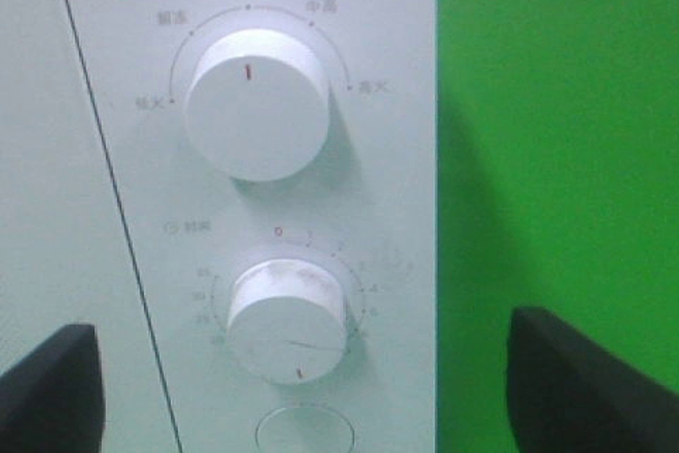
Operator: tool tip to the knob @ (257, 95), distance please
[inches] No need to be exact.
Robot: 3 inches
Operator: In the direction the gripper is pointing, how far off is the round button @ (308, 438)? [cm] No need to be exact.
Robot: 11 centimetres
